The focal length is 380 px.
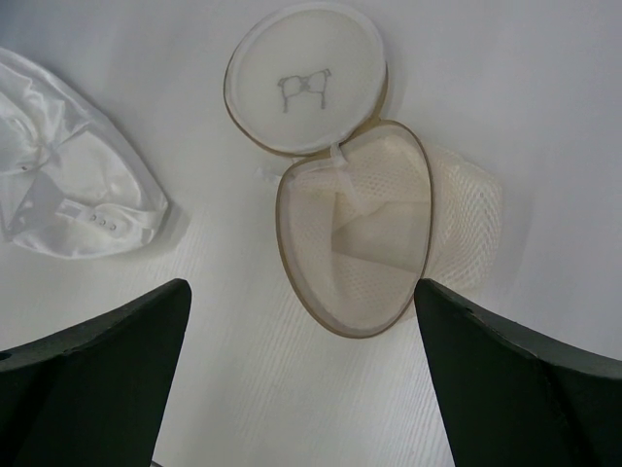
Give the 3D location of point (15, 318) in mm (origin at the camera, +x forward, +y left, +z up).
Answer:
(405, 318, -88)

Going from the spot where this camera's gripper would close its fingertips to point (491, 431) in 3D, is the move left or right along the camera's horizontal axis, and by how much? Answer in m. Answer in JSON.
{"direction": "right", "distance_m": 0.047}

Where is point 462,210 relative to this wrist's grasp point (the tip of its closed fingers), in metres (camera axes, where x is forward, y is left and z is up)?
(0.138, -0.118, 0.040)

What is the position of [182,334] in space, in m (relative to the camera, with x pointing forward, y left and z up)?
(0.142, 0.048, -0.036)

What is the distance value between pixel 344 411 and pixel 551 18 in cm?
39.1

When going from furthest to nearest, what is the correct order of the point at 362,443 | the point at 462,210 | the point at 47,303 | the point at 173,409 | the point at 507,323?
1. the point at 47,303
2. the point at 173,409
3. the point at 362,443
4. the point at 462,210
5. the point at 507,323

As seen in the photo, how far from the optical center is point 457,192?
0.290 metres

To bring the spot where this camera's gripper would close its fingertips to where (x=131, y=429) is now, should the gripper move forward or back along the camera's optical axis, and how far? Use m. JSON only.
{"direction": "back", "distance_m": 0.048}

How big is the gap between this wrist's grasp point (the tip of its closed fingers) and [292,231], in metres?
0.177

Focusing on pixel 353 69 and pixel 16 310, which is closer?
pixel 353 69

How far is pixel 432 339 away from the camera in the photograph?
132 millimetres

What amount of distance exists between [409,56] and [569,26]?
5.40 inches

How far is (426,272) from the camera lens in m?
0.272

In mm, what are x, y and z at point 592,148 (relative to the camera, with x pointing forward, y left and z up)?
(315, -236, 74)

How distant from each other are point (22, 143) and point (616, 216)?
57.7 centimetres

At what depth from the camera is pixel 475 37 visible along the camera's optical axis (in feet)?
1.133

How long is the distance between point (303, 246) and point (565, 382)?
258 millimetres

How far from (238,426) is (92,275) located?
213mm

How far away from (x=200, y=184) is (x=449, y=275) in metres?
0.249

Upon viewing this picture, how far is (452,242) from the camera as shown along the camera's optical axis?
0.286m

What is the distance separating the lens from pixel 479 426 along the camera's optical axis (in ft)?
0.317

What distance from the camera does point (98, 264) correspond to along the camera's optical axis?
0.393 meters

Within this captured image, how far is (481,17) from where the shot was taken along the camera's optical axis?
34.7 cm

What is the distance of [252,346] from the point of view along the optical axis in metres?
0.351

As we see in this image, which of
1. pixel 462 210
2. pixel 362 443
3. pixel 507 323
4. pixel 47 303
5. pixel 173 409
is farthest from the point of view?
pixel 47 303

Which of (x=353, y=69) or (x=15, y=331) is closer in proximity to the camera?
(x=353, y=69)
